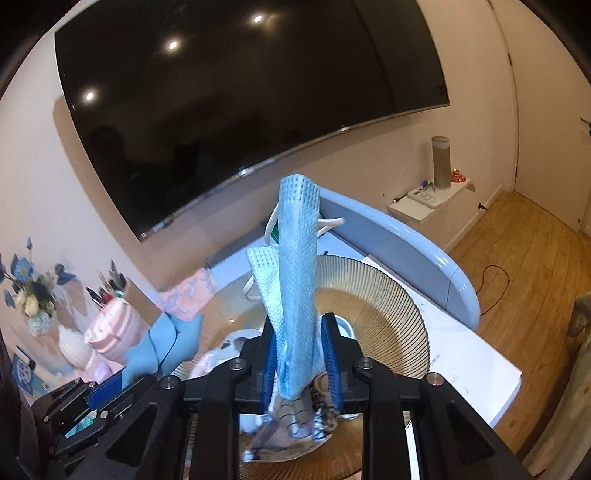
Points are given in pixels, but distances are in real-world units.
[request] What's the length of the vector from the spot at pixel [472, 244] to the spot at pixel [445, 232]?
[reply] 324 mm
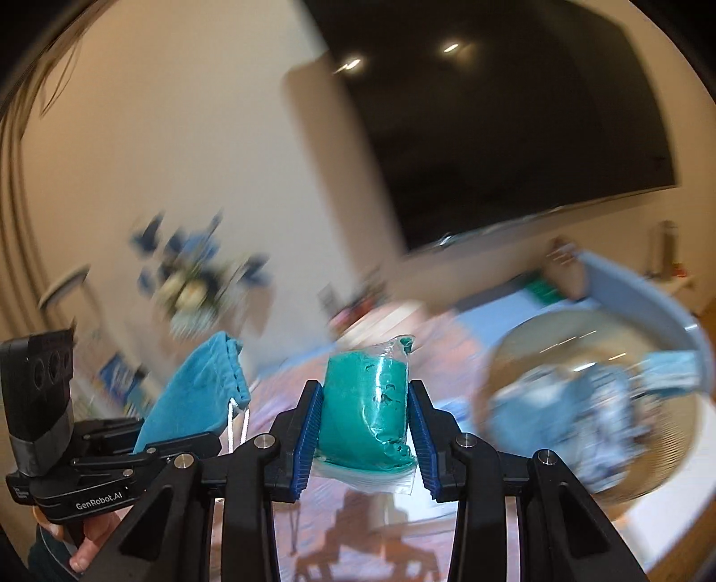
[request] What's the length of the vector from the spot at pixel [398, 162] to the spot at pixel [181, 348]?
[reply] 632 mm
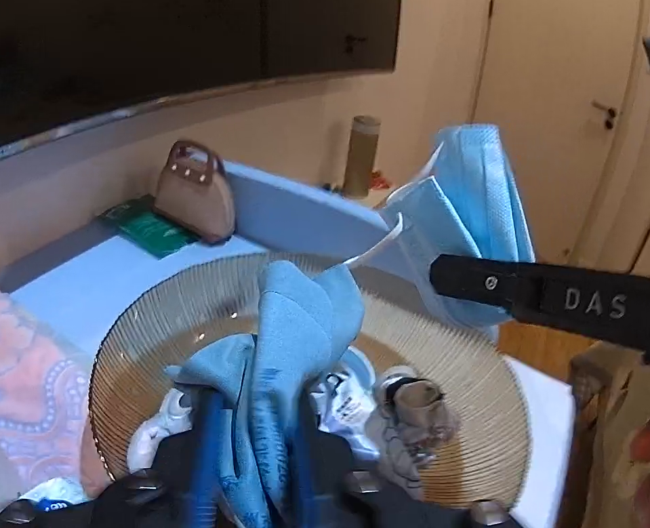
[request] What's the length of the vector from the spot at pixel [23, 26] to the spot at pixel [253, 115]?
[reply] 485 mm
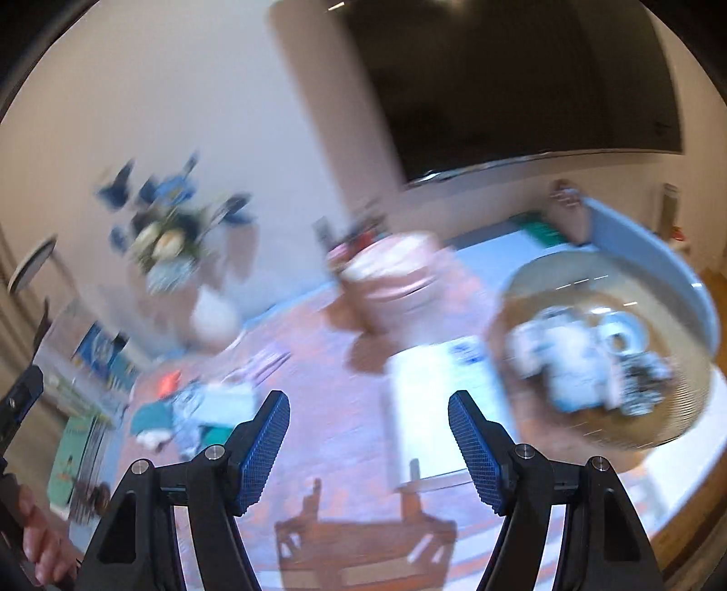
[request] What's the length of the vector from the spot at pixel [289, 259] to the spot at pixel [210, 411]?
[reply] 320 mm
